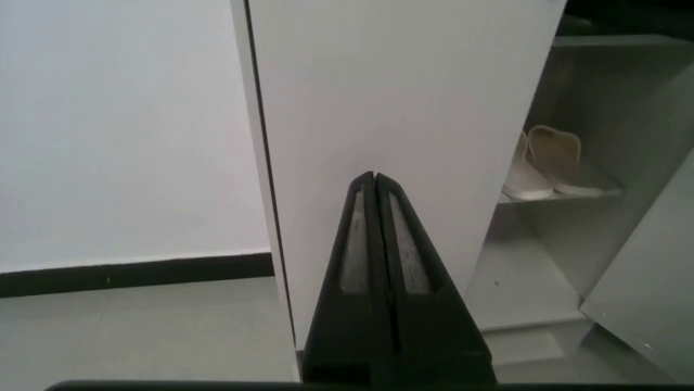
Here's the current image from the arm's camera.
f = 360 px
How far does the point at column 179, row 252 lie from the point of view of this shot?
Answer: 70.4 centimetres from the camera.
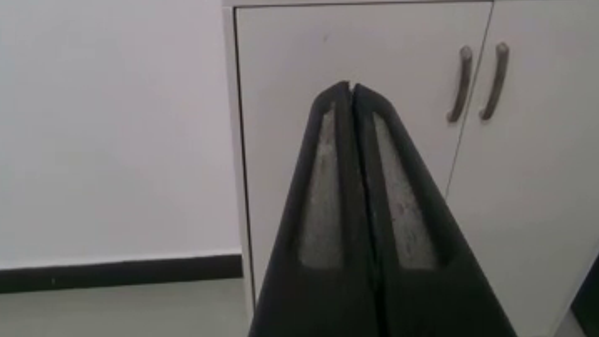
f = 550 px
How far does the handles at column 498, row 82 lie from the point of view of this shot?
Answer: 53.4 centimetres from the camera.
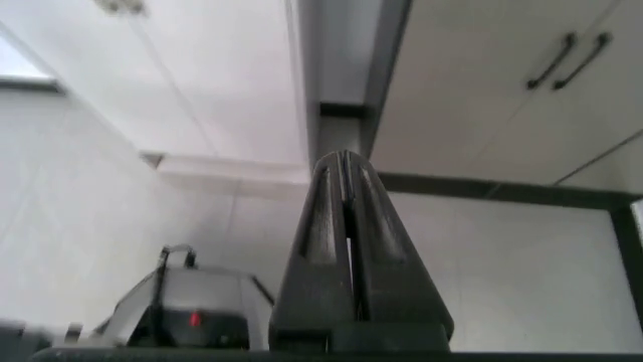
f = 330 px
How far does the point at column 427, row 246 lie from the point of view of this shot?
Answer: 106.5 centimetres from the camera.
